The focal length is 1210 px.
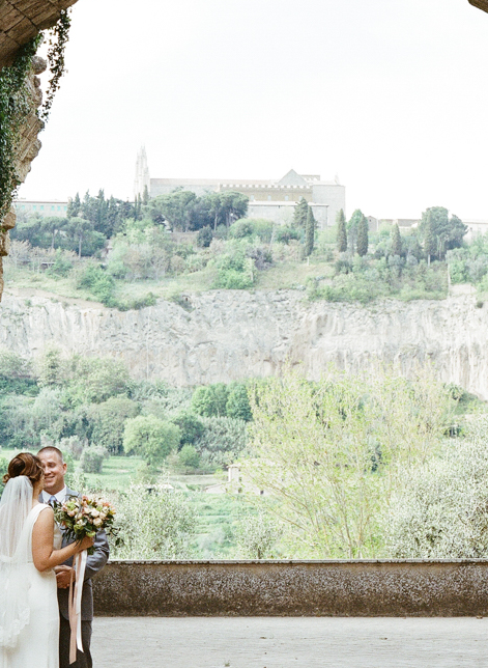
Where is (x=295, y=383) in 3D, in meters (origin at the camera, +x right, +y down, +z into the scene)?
(1.63, 1.56, 38.51)

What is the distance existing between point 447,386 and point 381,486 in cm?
1830

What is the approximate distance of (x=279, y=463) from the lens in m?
36.4

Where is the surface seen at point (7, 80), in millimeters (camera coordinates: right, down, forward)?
(-2355, -2526, 11838)

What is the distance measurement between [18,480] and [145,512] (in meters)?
23.6

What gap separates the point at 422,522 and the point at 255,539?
7.32 metres

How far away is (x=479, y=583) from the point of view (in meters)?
12.5

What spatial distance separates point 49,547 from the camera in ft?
18.5

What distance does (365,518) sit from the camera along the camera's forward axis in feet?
115

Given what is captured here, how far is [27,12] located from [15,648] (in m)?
6.97

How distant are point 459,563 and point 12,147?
6303 millimetres

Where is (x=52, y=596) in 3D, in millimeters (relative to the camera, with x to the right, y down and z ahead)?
(-901, 1232, 5663)

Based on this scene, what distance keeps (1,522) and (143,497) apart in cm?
2496

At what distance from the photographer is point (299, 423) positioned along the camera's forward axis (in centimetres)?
3670

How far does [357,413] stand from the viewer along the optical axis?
37.6m

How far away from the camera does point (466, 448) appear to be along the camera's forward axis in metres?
26.9

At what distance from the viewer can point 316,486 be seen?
3566 centimetres

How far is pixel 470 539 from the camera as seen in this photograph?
1999 cm
